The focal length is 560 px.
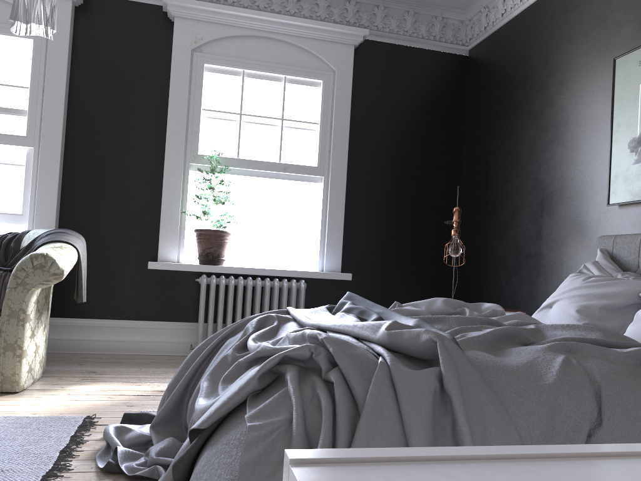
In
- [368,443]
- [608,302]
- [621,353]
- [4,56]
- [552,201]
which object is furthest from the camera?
[4,56]

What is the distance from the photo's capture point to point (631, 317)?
3097 millimetres

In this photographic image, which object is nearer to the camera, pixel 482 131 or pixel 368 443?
pixel 368 443

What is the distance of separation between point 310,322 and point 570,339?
1131 millimetres

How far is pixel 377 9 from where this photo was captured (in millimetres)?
5997

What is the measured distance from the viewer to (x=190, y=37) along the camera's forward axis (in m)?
5.46

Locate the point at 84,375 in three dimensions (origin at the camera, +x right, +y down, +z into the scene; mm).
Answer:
(-1847, 967, 4337)

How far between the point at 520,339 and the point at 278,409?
1.30 m

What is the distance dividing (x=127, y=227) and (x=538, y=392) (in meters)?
4.51

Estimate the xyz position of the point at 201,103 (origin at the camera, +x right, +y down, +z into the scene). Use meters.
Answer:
(-1.18, -1.47, 5.51)

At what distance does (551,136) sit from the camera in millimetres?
4758

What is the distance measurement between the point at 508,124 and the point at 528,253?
4.38 feet

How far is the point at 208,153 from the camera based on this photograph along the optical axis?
5537 mm

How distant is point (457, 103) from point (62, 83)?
411cm

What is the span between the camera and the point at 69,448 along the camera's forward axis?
8.80ft

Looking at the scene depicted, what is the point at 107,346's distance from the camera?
5.33 metres

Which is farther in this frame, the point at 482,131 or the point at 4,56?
the point at 482,131

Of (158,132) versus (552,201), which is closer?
(552,201)

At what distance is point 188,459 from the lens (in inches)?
69.0

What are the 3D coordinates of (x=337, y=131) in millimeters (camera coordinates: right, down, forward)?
(173, -1258, 5801)

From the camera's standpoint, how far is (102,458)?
101 inches

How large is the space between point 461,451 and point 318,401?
1.46 m

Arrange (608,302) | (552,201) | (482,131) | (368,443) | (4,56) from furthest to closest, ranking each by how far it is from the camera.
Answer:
(482,131)
(4,56)
(552,201)
(608,302)
(368,443)
